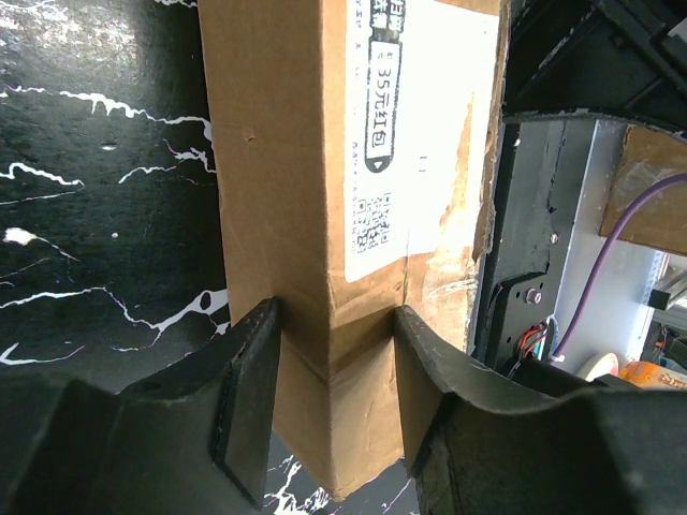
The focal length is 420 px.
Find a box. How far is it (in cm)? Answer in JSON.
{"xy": [354, 128], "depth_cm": 10.7}
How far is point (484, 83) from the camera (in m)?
0.136
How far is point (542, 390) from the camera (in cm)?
32.7
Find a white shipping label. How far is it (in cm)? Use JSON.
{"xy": [421, 56], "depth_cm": 11.5}
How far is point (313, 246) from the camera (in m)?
0.114
